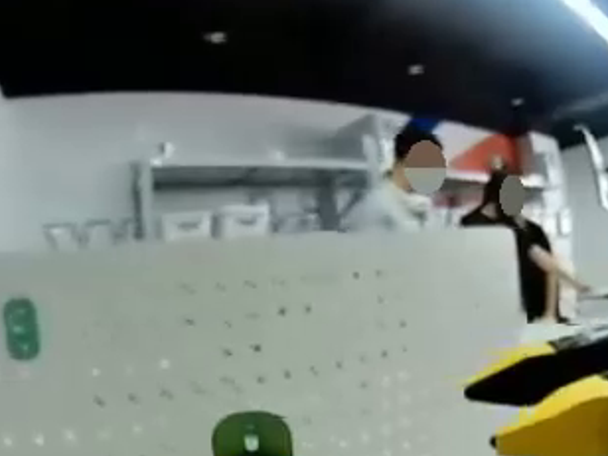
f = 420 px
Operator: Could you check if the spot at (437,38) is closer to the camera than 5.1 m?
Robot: yes
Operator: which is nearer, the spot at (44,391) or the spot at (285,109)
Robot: spot at (44,391)
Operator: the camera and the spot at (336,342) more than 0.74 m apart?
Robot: no
